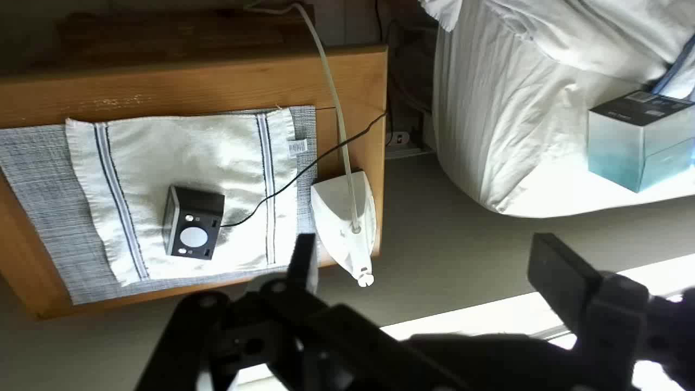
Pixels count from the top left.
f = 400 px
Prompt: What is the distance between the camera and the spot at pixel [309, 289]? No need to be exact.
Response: 13 centimetres

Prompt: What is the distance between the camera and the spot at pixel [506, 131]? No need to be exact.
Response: 79 centimetres

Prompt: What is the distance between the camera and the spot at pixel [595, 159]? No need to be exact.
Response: 80 centimetres

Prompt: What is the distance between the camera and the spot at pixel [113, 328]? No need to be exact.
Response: 74 centimetres

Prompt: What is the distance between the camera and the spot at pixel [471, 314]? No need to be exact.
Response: 82 centimetres

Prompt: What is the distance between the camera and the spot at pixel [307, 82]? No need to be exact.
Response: 60 centimetres

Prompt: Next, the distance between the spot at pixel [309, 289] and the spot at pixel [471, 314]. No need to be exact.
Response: 77 centimetres

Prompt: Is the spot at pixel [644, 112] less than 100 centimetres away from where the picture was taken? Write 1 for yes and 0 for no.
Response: 1

